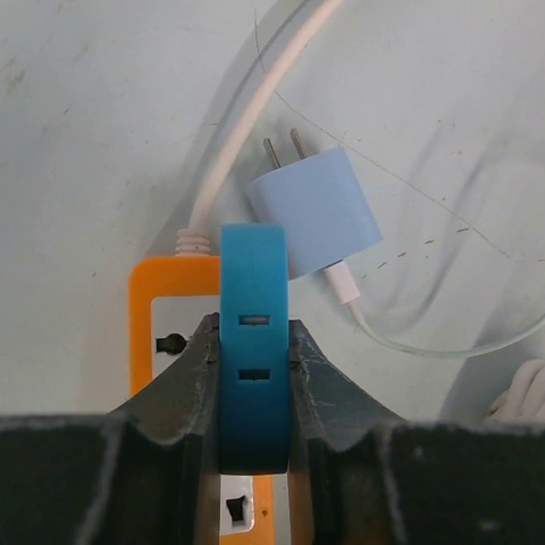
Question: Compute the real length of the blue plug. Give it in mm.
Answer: 60

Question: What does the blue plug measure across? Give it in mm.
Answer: 16

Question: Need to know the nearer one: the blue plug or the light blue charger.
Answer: blue plug

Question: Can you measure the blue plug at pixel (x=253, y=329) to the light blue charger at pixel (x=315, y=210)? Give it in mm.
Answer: 77

